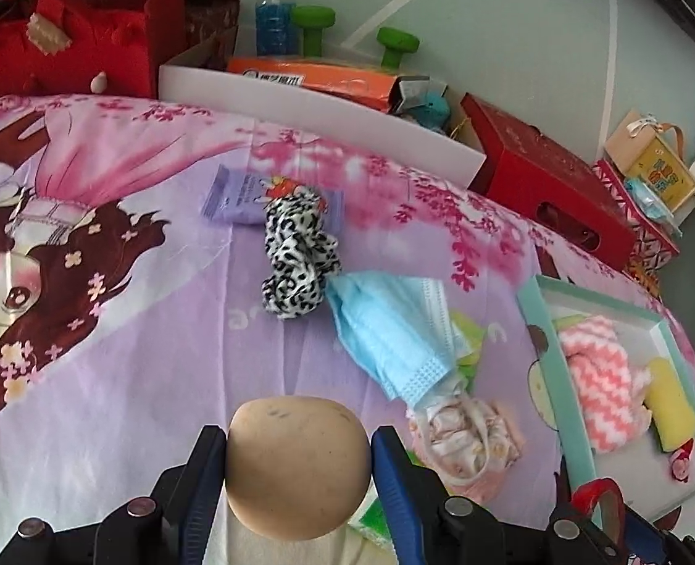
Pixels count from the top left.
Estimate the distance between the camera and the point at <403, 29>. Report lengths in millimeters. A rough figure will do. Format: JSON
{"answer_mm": 582}
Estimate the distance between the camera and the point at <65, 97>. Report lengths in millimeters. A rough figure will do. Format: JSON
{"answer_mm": 333}
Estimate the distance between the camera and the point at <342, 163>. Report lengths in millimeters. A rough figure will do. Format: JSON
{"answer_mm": 370}
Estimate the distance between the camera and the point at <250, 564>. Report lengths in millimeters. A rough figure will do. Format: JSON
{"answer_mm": 133}
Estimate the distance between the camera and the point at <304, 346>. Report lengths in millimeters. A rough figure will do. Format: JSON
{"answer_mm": 220}
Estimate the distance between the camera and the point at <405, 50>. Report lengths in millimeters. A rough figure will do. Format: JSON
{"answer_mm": 566}
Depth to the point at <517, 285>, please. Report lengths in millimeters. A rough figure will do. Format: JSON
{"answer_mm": 343}
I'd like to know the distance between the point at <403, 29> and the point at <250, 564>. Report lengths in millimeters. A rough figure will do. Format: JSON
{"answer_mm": 761}
